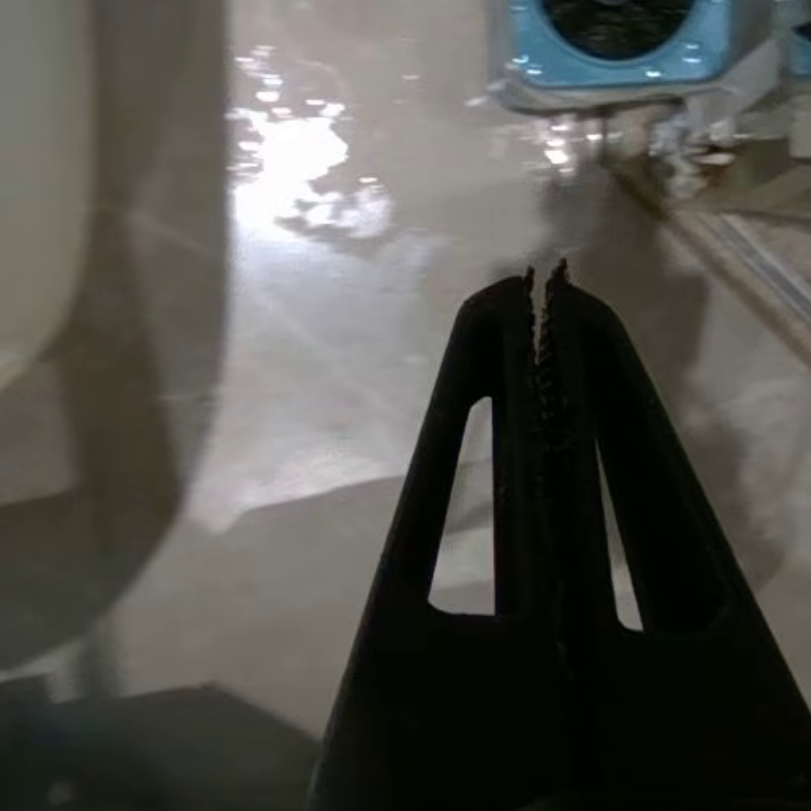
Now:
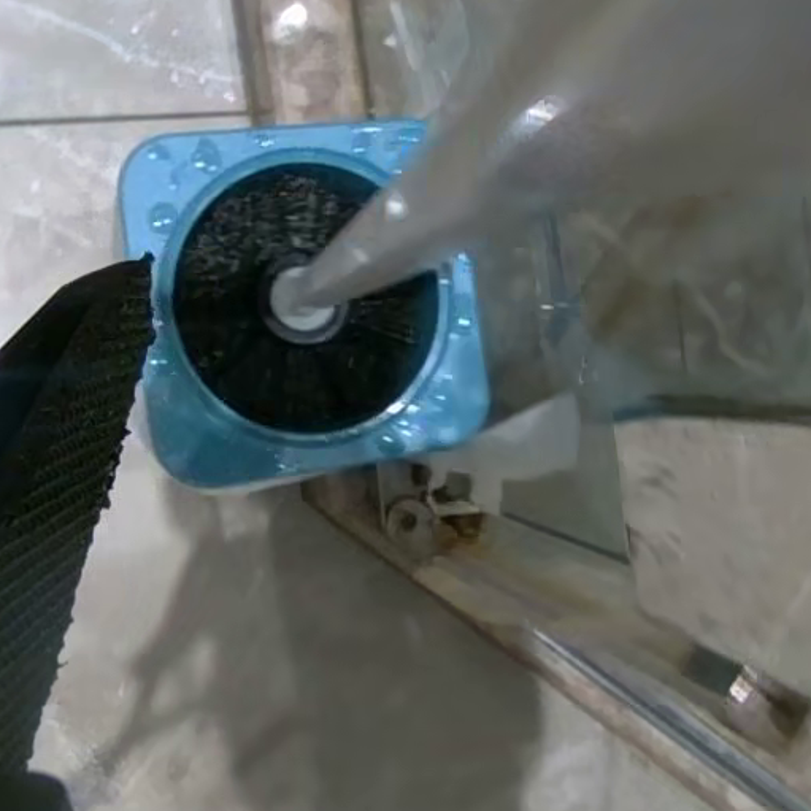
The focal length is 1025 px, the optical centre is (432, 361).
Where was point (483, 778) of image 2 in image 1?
[708, 388]
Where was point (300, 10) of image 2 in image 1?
out of view
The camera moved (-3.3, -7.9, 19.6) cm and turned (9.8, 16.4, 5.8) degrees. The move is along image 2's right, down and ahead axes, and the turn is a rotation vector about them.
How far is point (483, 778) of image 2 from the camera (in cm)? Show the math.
In image 1: (708, 388)
Lens distortion: small
With the camera's turn undone = (708, 388) rotated by (-9.8, -16.4, -5.8) degrees = (420, 550)
Parallax in y = 550 - 778 = -228 px
Pixels from centre = 550 - 361 = 189 px
Depth = (focal length * move down - pixels from centre * move ahead) / parallax = (1025 * (-7.9) - 189 * 19.6) / (-228) = (-8097.5 - 3704.4) / (-228) = -11801.9 / (-228) = 51.8 cm
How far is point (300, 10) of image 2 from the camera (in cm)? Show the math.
In image 1: out of view, so can't triangulate
Estimated depth ~ 42.9 cm
